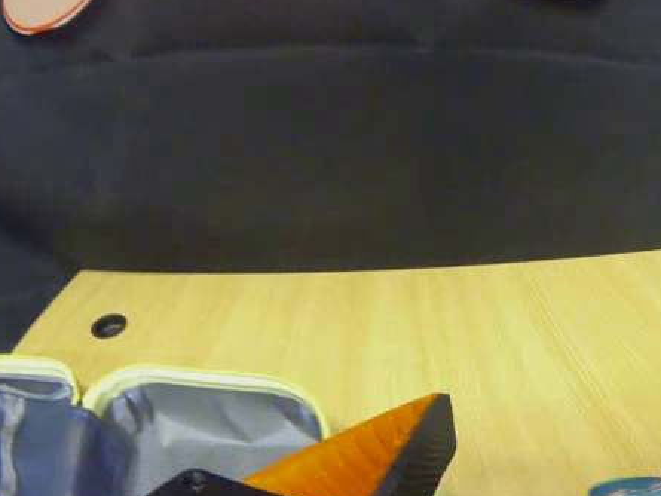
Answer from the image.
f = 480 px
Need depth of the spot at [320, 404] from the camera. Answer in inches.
17.0 inches
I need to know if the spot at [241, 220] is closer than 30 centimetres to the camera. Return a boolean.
false
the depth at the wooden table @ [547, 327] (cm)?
46.6 centimetres
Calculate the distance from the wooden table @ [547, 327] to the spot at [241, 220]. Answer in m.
0.400 metres
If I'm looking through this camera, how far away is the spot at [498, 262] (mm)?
587 millimetres
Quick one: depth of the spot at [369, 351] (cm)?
49.5 centimetres
